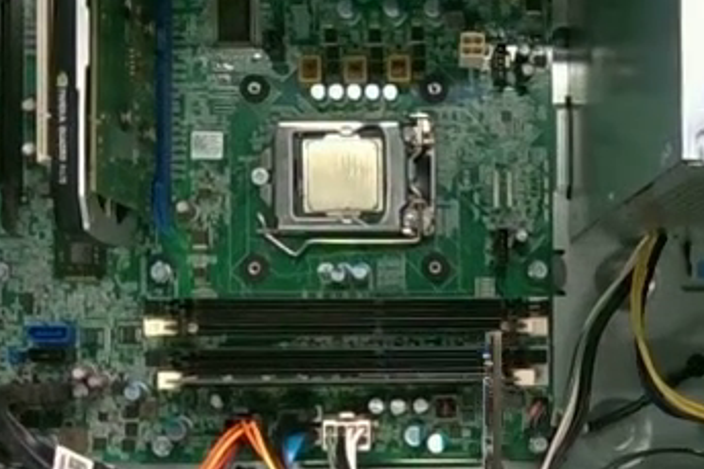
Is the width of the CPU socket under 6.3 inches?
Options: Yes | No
Yes
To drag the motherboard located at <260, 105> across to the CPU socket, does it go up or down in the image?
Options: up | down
down
